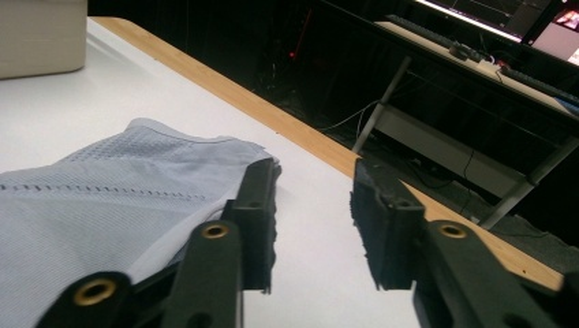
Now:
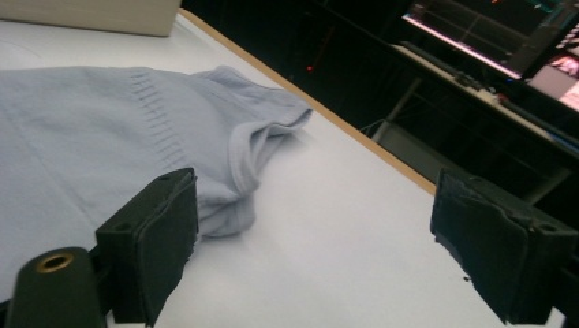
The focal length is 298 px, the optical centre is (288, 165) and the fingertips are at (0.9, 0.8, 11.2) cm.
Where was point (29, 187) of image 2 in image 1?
out of view
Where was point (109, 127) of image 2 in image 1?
out of view
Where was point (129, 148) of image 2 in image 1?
out of view
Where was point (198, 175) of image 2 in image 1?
out of view
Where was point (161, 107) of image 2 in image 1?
out of view
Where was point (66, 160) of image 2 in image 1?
out of view
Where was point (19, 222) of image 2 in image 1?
out of view
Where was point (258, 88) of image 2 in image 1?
[194, 145]
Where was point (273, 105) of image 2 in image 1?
[220, 167]
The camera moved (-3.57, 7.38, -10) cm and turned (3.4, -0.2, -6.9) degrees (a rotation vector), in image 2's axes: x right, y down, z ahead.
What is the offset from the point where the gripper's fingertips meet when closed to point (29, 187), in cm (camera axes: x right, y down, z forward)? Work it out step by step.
Same point in image 1: out of view, so can't triangulate
Depth: about 13.7 cm
Right of the camera: about -12.1 cm
Down from the camera: about 1.1 cm
Offset = (right, down, depth) - fingertips = (-12.1, 1.1, 13.7) - (0.9, 0.8, 11.2) = (-13.0, 0.3, 2.5) cm
Would closing now pinch that exact spot? no
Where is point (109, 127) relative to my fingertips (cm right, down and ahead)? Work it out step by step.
Same point in image 1: out of view, so can't triangulate
Depth: about 17.5 cm
Right of the camera = (x - centre x) * depth / focal length = (109 - 288) * 17.5 / 298 = -10.5 cm
Down from the camera = (y - centre y) * depth / focal length = (127 - 165) * 17.5 / 298 = -2.2 cm
Offset = (right, down, depth) - fingertips = (-10.5, -2.2, 17.5) - (0.9, 0.8, 11.2) = (-11.4, -3.0, 6.3) cm
Would closing now pinch that exact spot? no
